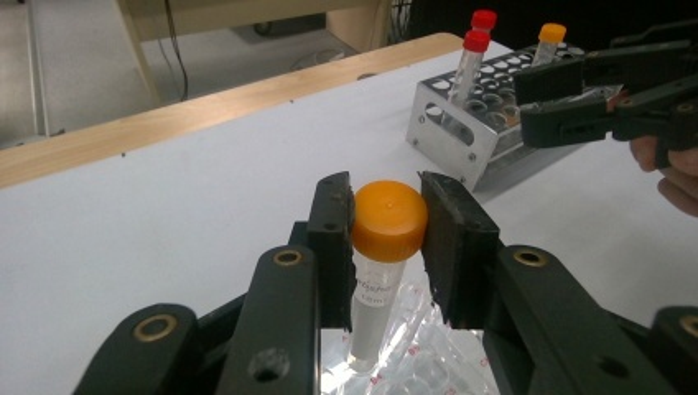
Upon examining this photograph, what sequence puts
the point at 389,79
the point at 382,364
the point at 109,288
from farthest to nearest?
the point at 389,79, the point at 109,288, the point at 382,364

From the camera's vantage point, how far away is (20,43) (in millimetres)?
2018

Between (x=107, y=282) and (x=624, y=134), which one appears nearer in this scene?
(x=624, y=134)

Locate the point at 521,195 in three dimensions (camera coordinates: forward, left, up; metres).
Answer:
(0.358, -0.173, 0.002)

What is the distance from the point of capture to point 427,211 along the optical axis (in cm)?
10.3

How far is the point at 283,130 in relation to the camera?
0.41 metres

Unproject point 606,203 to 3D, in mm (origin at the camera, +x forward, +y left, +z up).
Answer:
(357, -259, -6)

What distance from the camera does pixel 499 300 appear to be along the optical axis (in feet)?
0.24

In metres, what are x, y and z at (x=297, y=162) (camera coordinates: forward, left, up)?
(0.377, 0.054, 0.037)

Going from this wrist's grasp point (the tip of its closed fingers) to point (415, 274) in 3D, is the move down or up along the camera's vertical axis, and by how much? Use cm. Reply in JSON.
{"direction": "down", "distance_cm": 5.4}

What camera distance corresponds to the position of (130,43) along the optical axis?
134.6cm

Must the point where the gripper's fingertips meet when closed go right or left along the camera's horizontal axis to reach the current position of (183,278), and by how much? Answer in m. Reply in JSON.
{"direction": "left", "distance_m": 0.137}

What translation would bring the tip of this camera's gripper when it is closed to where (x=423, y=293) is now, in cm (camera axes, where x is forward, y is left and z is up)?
(8.5, -3.2, -4.6)

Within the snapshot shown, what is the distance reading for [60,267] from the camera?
0.27m

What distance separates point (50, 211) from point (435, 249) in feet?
1.18

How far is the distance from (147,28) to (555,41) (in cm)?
144.1

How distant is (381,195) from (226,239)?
0.757ft

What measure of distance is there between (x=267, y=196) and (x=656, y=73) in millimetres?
297

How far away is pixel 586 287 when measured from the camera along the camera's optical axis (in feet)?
0.94

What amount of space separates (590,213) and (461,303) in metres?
0.34

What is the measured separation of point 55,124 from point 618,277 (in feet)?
6.47

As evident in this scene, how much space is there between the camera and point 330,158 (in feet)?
1.25

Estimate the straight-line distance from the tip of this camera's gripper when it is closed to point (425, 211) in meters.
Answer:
0.02

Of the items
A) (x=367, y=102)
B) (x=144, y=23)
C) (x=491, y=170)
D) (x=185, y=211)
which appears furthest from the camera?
(x=144, y=23)

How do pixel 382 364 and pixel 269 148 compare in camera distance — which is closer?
pixel 382 364

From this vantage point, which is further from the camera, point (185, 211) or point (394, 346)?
point (185, 211)

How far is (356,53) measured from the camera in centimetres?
213.9
